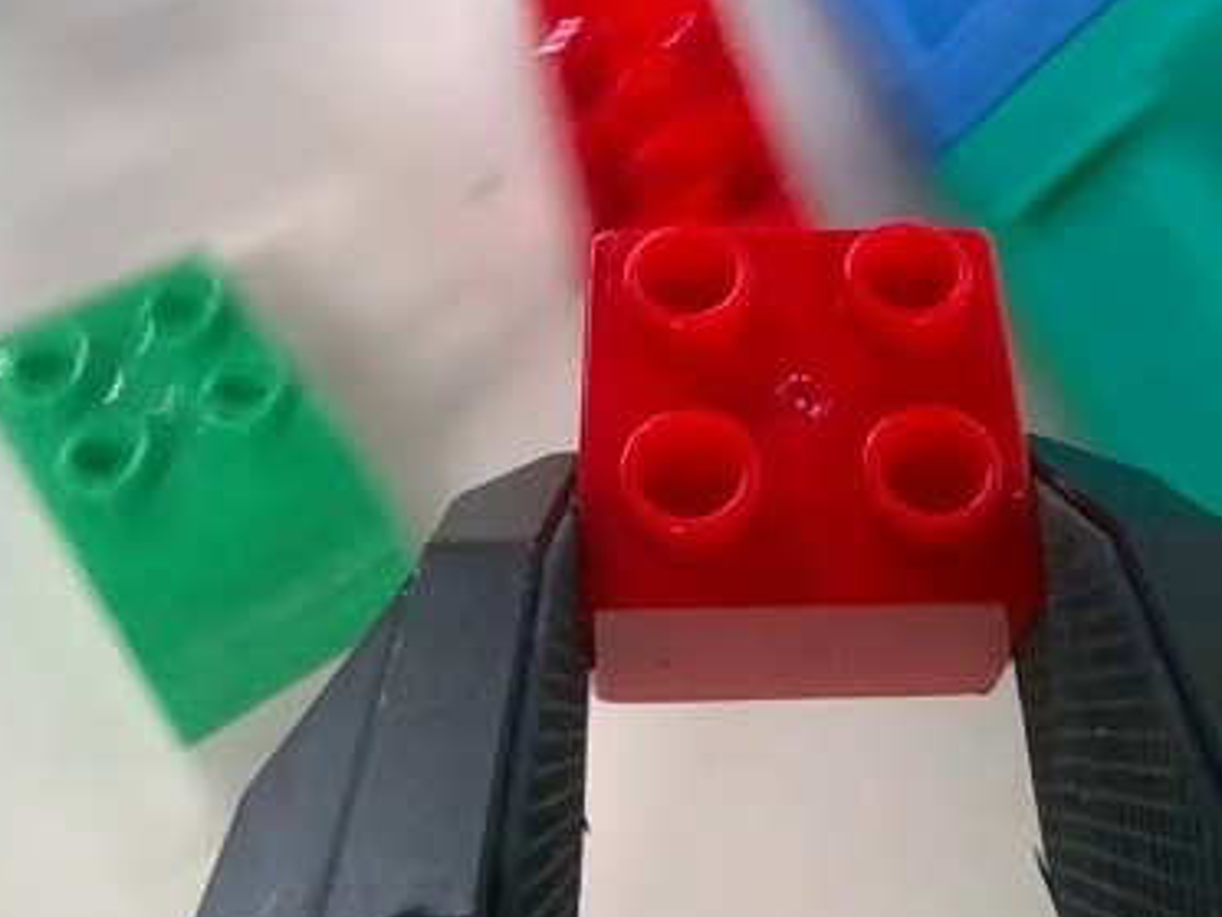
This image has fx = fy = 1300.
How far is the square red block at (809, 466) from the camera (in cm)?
9.8
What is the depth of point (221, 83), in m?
0.223
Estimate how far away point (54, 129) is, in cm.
21.2
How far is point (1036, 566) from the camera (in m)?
0.088
